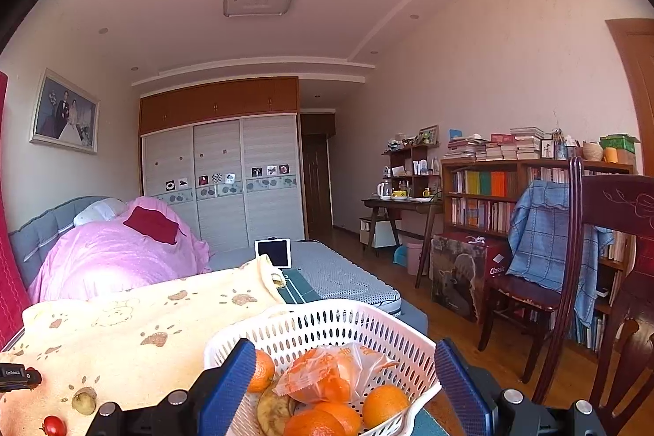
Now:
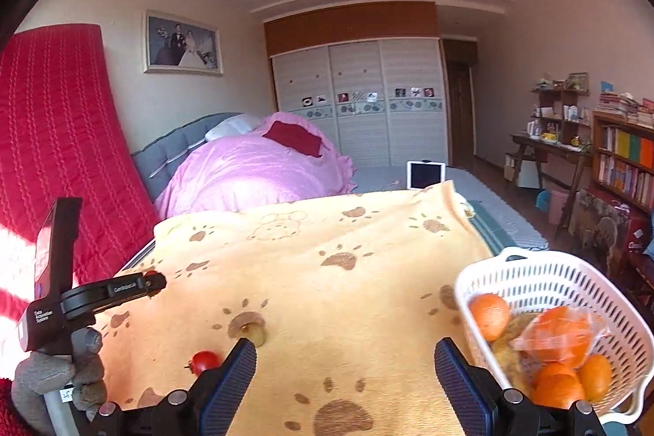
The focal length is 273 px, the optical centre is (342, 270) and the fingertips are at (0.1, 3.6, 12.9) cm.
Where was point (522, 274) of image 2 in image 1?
[291, 326]
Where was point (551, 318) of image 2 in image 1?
[301, 361]
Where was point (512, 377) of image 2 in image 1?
[274, 420]
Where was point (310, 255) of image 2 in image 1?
[134, 336]
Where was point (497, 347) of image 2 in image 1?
[265, 396]
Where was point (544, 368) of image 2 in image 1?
[313, 408]
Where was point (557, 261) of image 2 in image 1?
[330, 308]
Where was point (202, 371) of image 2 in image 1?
[53, 434]
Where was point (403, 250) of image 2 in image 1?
[207, 325]
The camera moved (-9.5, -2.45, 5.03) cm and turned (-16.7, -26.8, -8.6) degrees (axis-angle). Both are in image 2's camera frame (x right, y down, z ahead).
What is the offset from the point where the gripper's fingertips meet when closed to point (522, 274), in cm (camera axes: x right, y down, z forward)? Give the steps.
Match in image 1: (291, 326)
Lens distortion: too large to triangulate
Depth ≈ 21.7 cm
Right of the camera ≈ 17.0 cm
Down from the camera ≈ 0.3 cm
From the fingertips = (right, down, depth) − fingertips = (17.0, 0.3, 21.7) − (0.1, 3.6, 12.9) = (16.9, -3.3, 8.8) cm
Is that point where the fingertips would close? no
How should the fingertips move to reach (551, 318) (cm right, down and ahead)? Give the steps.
Match in image 1: (301, 361)
Lens distortion: too large to triangulate
Depth ≈ 15.6 cm
Right of the camera ≈ 15.5 cm
Down from the camera ≈ 3.5 cm
From the fingertips = (right, down, depth) − fingertips = (15.5, 3.5, 15.6) − (0.1, 3.6, 12.9) = (15.4, -0.1, 2.7) cm
Is that point where the fingertips would close? no
